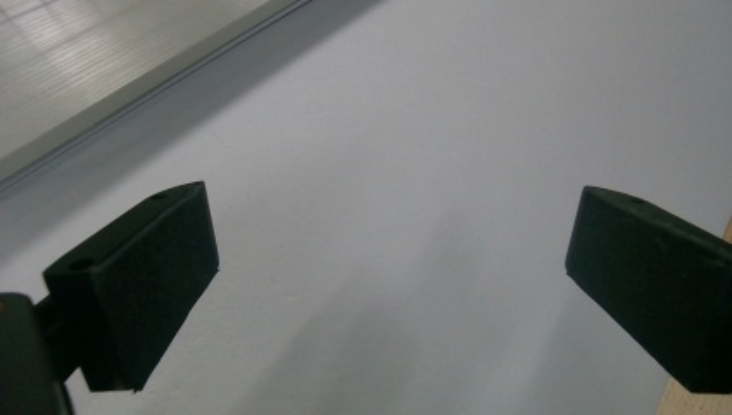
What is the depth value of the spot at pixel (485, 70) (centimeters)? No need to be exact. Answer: 22
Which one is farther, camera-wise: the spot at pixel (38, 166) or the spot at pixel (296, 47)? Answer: spot at pixel (296, 47)
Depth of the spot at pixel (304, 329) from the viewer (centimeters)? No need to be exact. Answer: 14
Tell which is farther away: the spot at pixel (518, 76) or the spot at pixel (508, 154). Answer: spot at pixel (518, 76)
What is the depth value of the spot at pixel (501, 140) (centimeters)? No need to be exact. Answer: 19
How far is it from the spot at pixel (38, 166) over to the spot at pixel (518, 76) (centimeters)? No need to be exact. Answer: 26
